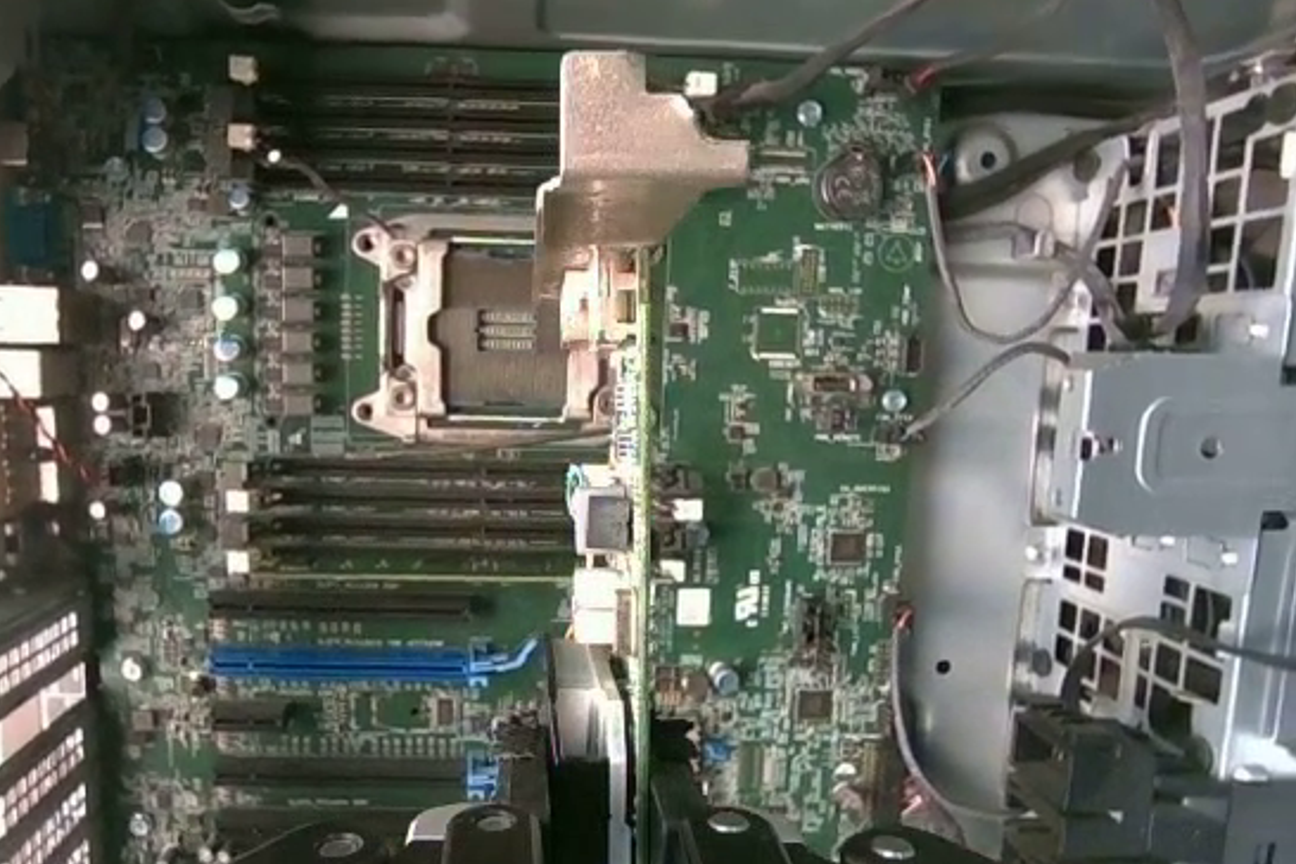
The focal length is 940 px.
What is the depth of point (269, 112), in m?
0.303
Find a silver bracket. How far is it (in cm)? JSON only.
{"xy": [639, 162], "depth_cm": 11.4}
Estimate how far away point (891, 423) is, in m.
0.323
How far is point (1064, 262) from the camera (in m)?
0.334
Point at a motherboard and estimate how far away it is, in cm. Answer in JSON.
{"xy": [380, 471], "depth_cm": 31.8}
